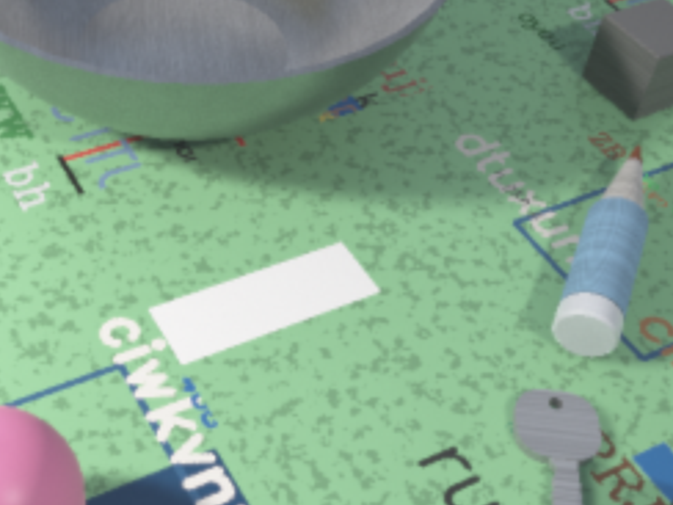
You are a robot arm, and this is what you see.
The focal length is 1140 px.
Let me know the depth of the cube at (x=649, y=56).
Approximately 40.2 cm.

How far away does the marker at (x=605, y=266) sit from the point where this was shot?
Approximately 34.0 cm.

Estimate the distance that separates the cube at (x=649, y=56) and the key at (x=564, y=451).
Approximately 15.7 cm.

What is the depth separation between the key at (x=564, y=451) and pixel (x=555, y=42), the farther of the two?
Approximately 13.7 cm.

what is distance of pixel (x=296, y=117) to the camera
Approximately 35.1 cm.

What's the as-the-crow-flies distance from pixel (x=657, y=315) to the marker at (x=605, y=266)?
Approximately 2.8 cm.

